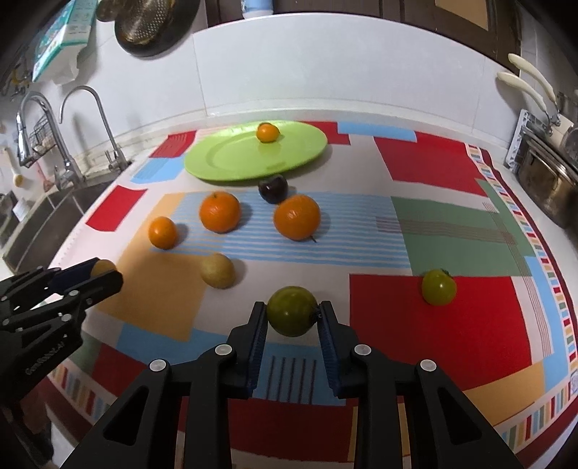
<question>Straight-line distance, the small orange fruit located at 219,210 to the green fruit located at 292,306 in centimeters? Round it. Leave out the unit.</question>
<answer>12</answer>
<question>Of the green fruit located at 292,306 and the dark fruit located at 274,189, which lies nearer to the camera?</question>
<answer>green fruit</answer>
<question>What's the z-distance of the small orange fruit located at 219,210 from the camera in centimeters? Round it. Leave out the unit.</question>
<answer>19</answer>
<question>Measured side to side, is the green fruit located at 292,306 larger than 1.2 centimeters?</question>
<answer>yes</answer>
